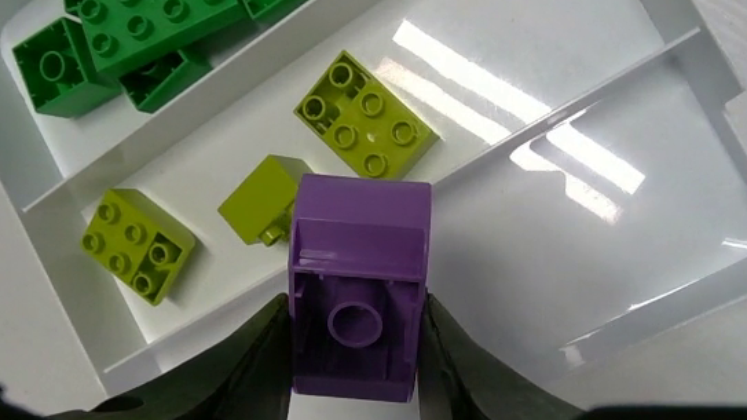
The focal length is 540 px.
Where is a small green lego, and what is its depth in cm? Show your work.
Position in the image: (152, 86)
Edges: (131, 99), (196, 53)
Size in the image = √((196 - 131)² + (99 - 53)²) = 80 px
Actual size ≈ 3.5 cm
Distance = focal length · actual size / size in the image = 540 · 3.5 / 80 = 23.6 cm
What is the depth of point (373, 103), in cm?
20.4
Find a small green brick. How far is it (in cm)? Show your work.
Position in the image: (259, 210)
Edges: (240, 237), (307, 165)
Size in the image = √((307 - 240)² + (237 - 165)²) = 98 px
Actual size ≈ 4.1 cm
Distance = focal length · actual size / size in the image = 540 · 4.1 / 98 = 22.6 cm
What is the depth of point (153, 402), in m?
0.076
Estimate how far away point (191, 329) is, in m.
0.250
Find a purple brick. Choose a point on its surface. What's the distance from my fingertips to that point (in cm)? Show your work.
Where the fingertips would meet: at (357, 306), depth ≈ 14.9 cm
Purple brick: at (359, 230), depth ≈ 13.1 cm
Forward = object depth - fingertip depth = 13.1 - 14.9 = -1.8 cm
Right of the fingertips ≈ 0.1 cm
Down from the fingertips ≈ -2.0 cm
Distance = √(forward² + right² + down²) = √((-1.8)² + 0.1² + (-2.0)²) = 2.7 cm
